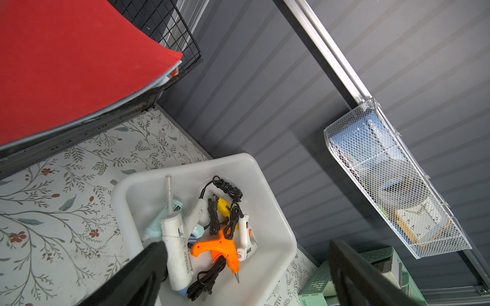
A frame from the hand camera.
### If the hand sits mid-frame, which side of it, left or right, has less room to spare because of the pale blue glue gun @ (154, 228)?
left

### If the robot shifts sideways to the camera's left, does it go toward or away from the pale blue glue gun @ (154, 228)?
toward

